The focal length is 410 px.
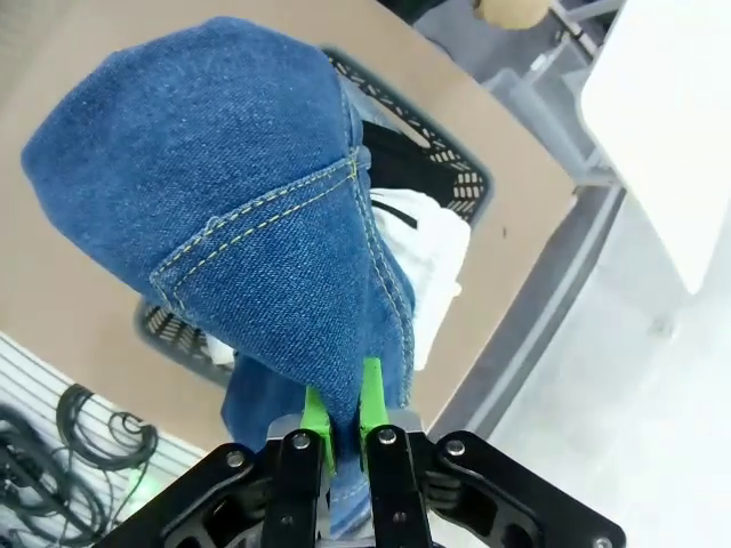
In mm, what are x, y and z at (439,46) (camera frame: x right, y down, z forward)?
(274, -889, 1361)

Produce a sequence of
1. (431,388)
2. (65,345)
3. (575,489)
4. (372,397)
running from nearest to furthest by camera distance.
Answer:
(372,397) < (65,345) < (431,388) < (575,489)

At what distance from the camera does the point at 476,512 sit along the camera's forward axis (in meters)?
0.090

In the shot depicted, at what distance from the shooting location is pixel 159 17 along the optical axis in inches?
14.32

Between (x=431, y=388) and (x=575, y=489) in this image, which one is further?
(x=575, y=489)

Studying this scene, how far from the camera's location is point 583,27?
1503 mm

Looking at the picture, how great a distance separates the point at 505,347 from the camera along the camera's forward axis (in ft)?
5.583

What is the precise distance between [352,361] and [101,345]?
43.1 cm

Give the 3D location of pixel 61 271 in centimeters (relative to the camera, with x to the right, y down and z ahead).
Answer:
(-35.0, -1.5, 38.8)

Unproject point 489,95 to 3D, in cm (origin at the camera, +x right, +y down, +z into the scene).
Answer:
(16.6, -25.3, 50.1)

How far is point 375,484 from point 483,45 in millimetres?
1717

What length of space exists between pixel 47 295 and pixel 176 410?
0.214 metres

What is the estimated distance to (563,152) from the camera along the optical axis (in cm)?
149.7

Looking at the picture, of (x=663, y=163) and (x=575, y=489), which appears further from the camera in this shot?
(x=575, y=489)

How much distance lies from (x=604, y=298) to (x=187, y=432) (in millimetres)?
1655

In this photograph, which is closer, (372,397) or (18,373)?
(372,397)

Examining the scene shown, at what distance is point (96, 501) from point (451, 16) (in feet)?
5.988

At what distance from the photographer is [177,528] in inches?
2.91

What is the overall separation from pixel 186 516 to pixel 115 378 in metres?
0.444

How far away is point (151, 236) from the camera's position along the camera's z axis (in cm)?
10.4

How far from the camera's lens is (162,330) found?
1.142 feet

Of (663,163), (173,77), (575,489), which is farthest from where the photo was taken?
(575,489)

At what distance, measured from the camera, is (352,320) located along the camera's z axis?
12.2 centimetres
